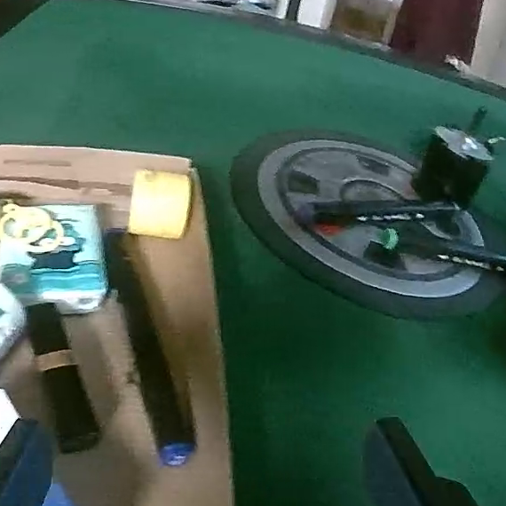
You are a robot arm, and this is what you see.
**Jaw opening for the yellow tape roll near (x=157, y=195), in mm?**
around 33 mm

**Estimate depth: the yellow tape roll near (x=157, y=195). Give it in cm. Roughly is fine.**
around 30 cm

